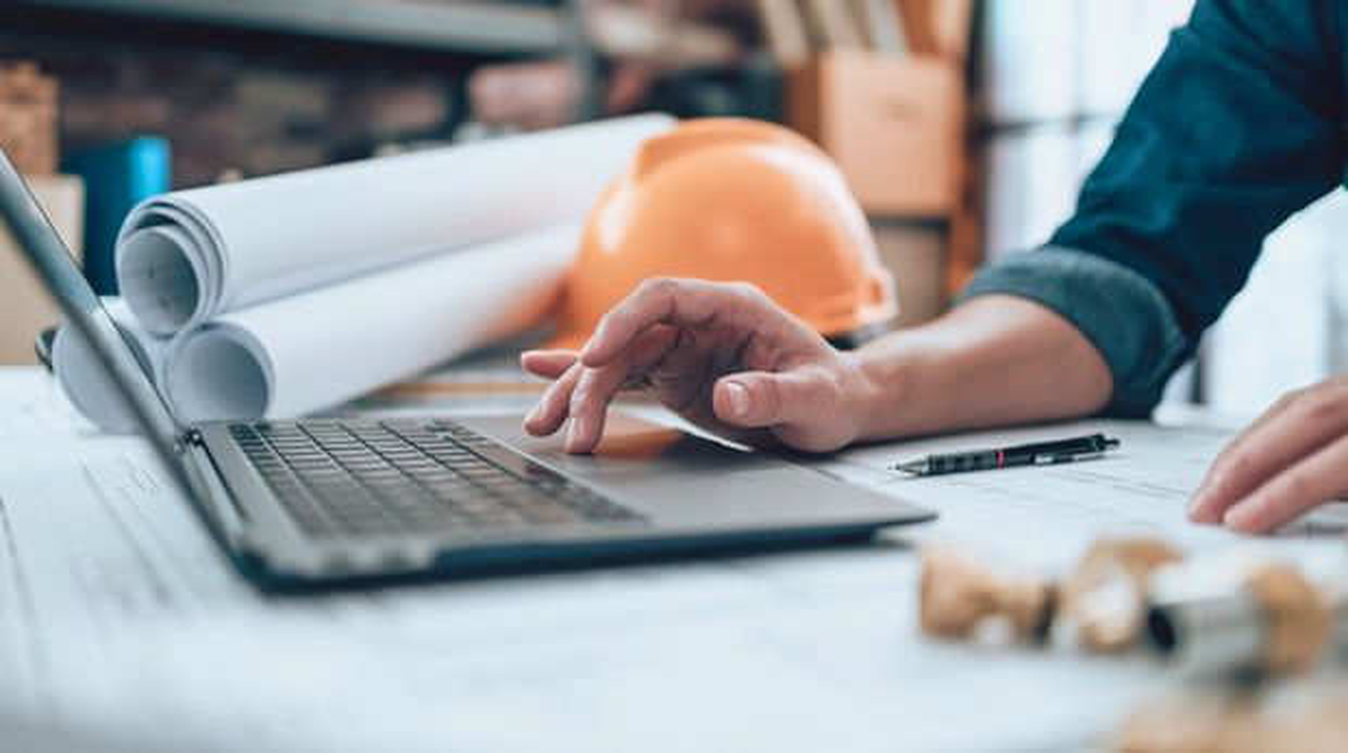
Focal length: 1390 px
Which sits further from the lens, the cardboard box at pixel (885, 127) or the orange hard hat at pixel (729, 231)?
cardboard box

Find the distance between the laptop keyboard at pixel (412, 482) and the orange hard hat at pixel (729, 231). (Unit: millimetres) Just the number.
523

For the rolled blueprint at pixel (357, 216) and the black pen at pixel (1009, 455), how much farther from the camera is the first (millimetres)? Just the number.
260

Which is further into the scene, the shirt cuff at pixel (1099, 316) or the laptop keyboard at pixel (412, 482)?
shirt cuff

How far back from the lens is point (1259, 7) (millimetres)? Just the number.
1015

Of point (159, 266) and point (670, 3), which is a longer way from the camera?
point (670, 3)

If I'm looking through this camera, how far away is point (1205, 227) (millimetres)? Just the number.
1035

How far from the shirt cuff at pixel (1099, 316) is the rolled blueprint at pixel (357, 216) (millimetres)? Just the number.
575

